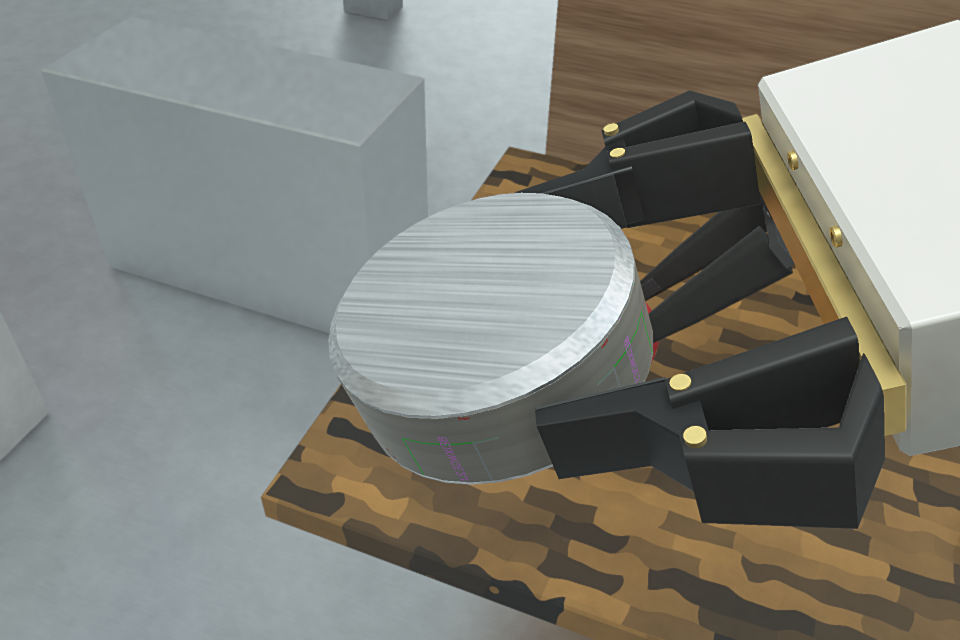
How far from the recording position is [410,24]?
280.8 centimetres

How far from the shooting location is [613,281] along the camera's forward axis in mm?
210

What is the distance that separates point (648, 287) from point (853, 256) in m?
0.39

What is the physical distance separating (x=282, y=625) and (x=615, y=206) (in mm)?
1174

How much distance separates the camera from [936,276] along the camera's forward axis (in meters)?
0.17

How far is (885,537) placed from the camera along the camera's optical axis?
625mm

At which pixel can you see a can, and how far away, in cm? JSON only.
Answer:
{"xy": [489, 332], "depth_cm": 21.0}

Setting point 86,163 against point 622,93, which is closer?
point 622,93

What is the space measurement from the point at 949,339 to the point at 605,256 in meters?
0.08

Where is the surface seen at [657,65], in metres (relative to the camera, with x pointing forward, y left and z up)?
(1.082, -0.223, 0.320)

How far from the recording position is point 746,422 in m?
0.19

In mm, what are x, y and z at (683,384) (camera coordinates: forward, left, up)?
(184, -43, -14)

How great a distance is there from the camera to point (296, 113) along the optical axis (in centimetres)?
145.8

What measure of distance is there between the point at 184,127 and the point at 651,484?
1172 mm

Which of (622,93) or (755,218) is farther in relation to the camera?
(622,93)

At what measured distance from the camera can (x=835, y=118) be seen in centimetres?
22.3

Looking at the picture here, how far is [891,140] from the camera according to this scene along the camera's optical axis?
8.24 inches

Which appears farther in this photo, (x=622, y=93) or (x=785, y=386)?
(x=622, y=93)
